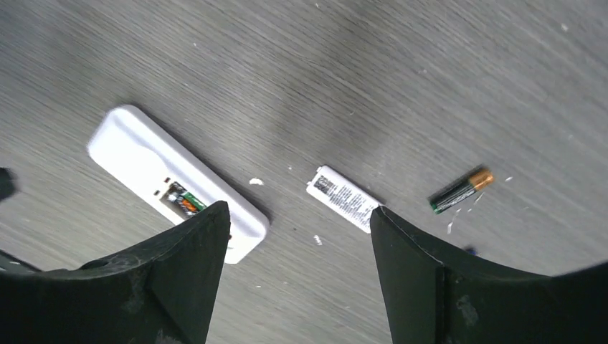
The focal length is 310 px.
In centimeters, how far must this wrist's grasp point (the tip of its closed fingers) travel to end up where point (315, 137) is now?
7.0

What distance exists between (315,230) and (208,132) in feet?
0.343

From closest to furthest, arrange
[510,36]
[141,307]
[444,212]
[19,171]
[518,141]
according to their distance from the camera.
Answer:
[141,307], [510,36], [518,141], [444,212], [19,171]

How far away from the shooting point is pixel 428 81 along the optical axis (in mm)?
186

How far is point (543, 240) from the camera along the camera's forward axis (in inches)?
8.60

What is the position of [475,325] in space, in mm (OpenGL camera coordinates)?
(33, -30, -60)

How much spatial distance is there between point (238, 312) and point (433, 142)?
216 mm

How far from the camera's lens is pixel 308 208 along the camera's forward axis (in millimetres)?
228

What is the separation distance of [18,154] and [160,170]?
12.8cm

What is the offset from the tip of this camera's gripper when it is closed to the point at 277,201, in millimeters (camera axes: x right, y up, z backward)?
(-18, -4, -78)

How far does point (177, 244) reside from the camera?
0.296ft

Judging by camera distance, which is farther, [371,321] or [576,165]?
[371,321]

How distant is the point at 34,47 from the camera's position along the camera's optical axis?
0.201 m

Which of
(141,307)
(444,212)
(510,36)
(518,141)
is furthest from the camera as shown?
(444,212)

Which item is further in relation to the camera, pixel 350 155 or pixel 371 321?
pixel 371 321

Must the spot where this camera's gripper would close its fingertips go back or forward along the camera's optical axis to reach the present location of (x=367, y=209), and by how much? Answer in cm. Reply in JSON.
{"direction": "forward", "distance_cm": 6.5}

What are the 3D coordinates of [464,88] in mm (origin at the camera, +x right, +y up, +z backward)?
(96, 51, -185)

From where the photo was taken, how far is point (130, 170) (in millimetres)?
208

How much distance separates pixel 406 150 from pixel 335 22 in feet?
0.297

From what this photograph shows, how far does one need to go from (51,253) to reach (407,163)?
1.016 ft

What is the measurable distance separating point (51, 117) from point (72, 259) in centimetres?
12.9

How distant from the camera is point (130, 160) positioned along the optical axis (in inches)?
8.09

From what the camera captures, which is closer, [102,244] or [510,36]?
[510,36]

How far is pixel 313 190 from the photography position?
0.219 m

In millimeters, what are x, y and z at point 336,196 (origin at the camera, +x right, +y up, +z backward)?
(21, -16, -217)

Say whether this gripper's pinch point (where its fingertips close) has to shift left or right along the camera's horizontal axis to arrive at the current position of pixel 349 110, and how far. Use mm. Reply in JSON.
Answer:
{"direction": "right", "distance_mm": 31}

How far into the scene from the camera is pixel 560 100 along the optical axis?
0.182 meters
